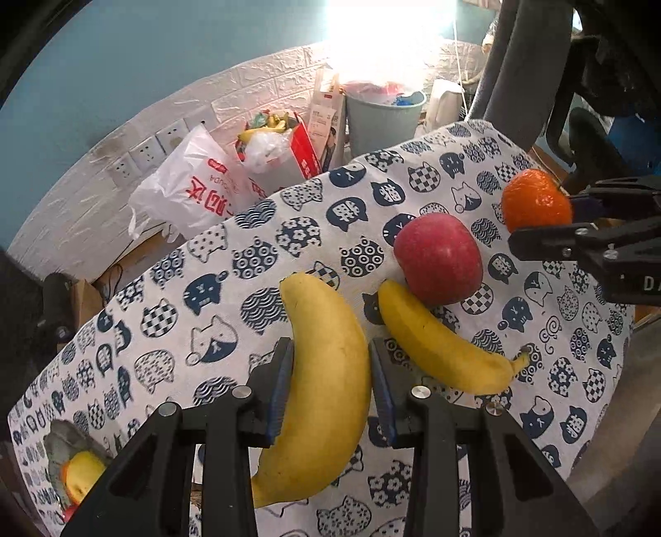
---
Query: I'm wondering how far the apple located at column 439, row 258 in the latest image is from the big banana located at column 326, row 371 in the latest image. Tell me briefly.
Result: Looks like 11.2 cm.
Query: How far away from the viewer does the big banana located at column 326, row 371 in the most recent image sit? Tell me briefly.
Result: 10.2 cm, roughly.
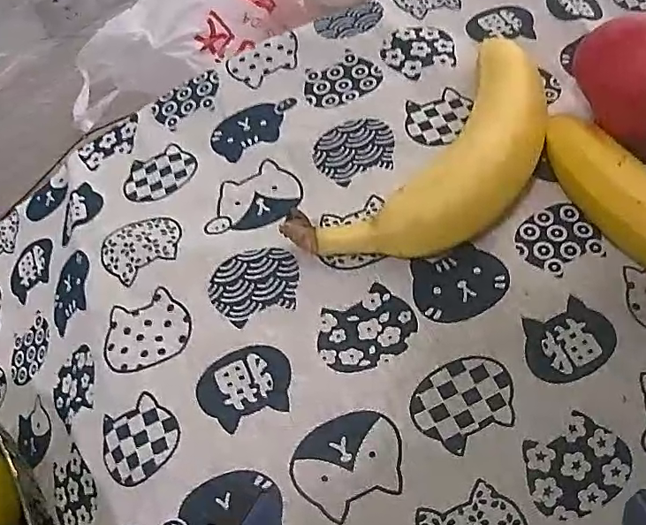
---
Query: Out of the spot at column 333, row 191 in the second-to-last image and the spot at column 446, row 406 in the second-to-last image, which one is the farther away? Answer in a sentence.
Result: The spot at column 333, row 191 in the second-to-last image sits farther back.
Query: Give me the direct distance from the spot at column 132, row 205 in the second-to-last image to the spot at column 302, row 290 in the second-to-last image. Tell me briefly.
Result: ~59.6 cm
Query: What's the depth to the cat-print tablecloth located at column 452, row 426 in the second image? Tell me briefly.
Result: About 19.1 cm from the camera.
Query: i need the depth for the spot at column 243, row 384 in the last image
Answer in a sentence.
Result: I'd estimate 21.1 cm.
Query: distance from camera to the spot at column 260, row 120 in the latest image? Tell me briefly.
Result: Depth: 28.4 cm.
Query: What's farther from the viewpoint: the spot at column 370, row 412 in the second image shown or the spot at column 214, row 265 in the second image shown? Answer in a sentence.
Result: The more distant is the spot at column 214, row 265 in the second image shown.
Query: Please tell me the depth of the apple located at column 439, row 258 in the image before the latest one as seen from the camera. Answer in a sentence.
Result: Its depth is about 16.3 cm.
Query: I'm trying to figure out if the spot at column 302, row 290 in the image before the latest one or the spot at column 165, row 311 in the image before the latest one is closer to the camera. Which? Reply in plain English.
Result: Going with the spot at column 302, row 290 in the image before the latest one.
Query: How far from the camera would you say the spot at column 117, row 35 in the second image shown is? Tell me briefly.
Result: Close to 62.1 cm.
